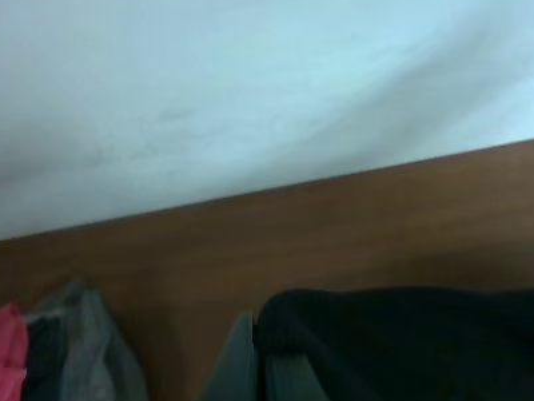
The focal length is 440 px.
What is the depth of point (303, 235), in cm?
58.4
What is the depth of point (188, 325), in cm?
53.0
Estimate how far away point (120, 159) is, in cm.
56.3
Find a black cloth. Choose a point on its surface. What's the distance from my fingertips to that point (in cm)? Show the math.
Where the fingertips would meet: pixel (263, 334), depth ≈ 9.5 cm
Black cloth: pixel (47, 341), depth ≈ 45.5 cm
Forward = object depth − fingertip depth = 45.5 − 9.5 = 36.0 cm
Right of the fingertips ≈ -23.2 cm
Down from the fingertips ≈ 13.6 cm
Total distance = √(forward² + right² + down²) = √(36.0² + (-23.2)² + 13.6²) = 44.9 cm
